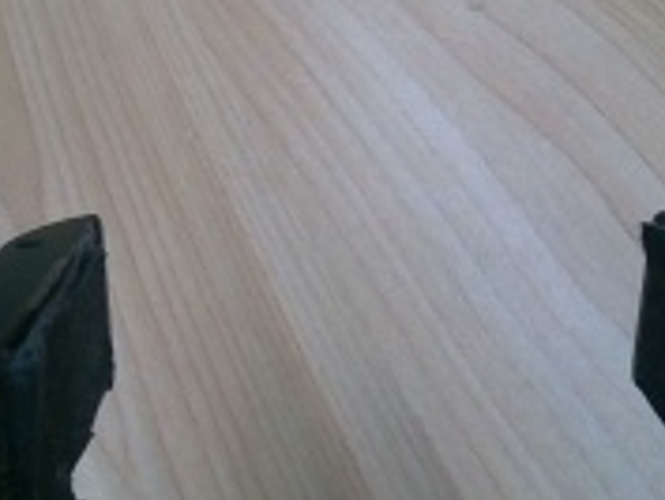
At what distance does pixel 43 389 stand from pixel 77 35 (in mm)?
134

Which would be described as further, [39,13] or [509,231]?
[39,13]

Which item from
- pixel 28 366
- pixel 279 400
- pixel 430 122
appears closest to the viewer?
pixel 28 366

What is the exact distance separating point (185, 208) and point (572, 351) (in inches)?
3.19

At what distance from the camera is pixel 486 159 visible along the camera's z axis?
0.174 m

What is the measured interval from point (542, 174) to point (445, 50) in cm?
3.8

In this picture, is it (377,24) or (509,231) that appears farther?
(377,24)

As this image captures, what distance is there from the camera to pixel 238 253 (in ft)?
0.537

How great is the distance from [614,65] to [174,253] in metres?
0.107

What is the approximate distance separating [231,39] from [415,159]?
0.053 m

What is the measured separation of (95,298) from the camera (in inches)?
3.79

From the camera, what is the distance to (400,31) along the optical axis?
0.190 m

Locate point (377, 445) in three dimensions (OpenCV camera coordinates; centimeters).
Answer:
(0.8, 3.4, 14.7)

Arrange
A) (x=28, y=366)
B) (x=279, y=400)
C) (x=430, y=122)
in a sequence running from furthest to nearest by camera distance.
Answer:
(x=430, y=122) → (x=279, y=400) → (x=28, y=366)

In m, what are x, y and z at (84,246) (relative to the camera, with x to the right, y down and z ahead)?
(-0.029, 0.000, 0.093)

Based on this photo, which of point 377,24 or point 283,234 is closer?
point 283,234

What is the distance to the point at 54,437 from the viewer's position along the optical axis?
0.080m

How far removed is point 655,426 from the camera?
0.149m

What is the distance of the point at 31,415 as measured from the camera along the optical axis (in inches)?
2.91

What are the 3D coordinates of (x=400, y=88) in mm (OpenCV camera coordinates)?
(15, -36, 182)

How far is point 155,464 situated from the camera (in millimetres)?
145

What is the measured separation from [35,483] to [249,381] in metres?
0.078

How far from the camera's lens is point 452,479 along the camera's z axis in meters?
0.145
